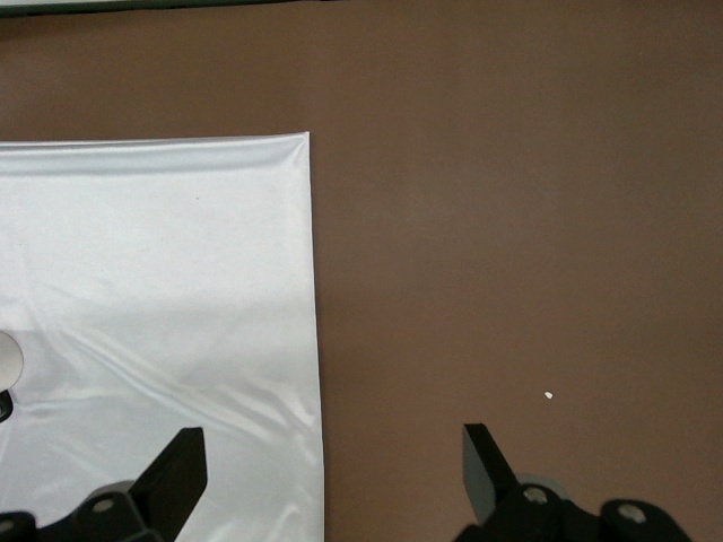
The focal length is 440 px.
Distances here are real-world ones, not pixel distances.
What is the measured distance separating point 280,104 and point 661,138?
486mm

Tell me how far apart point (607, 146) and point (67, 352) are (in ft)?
2.48

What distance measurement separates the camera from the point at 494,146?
0.55 m

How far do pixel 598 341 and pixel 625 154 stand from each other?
242mm

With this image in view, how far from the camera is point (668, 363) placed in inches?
22.19

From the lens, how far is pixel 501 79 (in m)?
0.55

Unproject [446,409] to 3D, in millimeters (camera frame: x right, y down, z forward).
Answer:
(108, 179, 572)

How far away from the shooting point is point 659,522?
93mm

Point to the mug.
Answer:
(8, 359)

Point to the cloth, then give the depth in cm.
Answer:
(157, 261), 57.0 cm

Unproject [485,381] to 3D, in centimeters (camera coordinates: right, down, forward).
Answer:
(15.8, 14.1, 56.9)

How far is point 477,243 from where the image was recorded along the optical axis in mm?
560

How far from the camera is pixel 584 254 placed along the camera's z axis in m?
0.56

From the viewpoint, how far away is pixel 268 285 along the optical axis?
56.7 cm

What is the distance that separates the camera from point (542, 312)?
563mm

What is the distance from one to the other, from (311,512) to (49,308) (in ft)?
1.45
